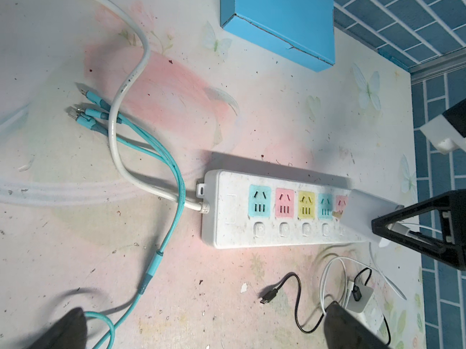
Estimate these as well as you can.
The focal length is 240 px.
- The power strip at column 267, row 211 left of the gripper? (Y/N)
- N.
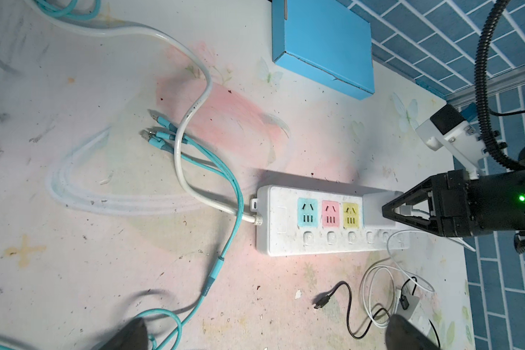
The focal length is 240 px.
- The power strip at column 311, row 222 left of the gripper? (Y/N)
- N.
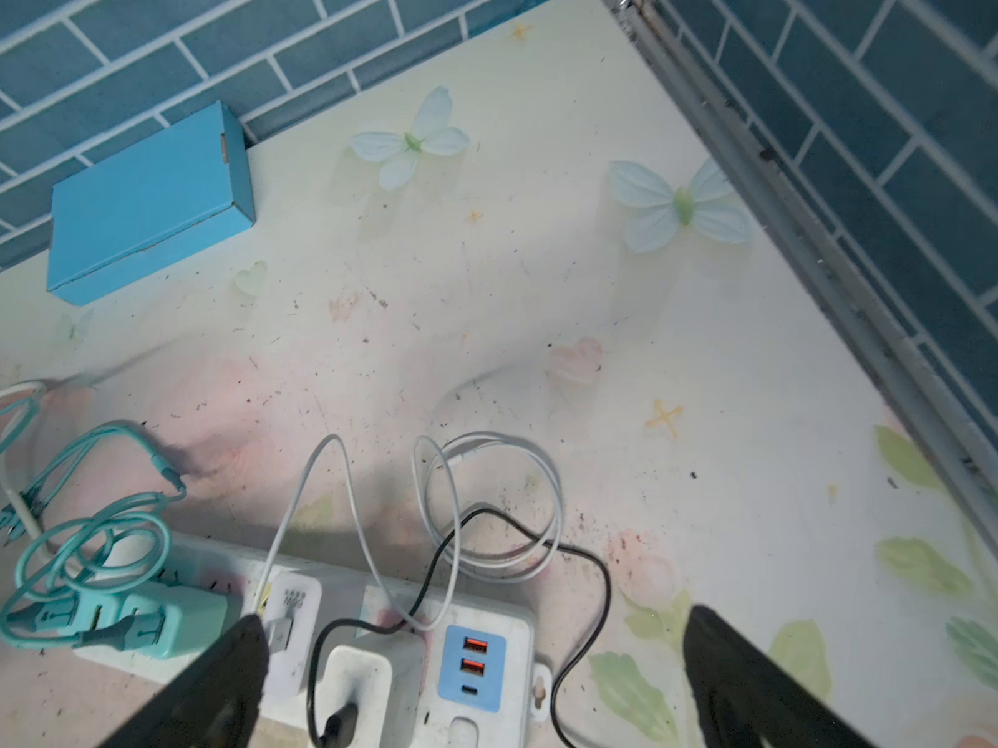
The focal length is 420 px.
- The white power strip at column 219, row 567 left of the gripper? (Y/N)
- Y.
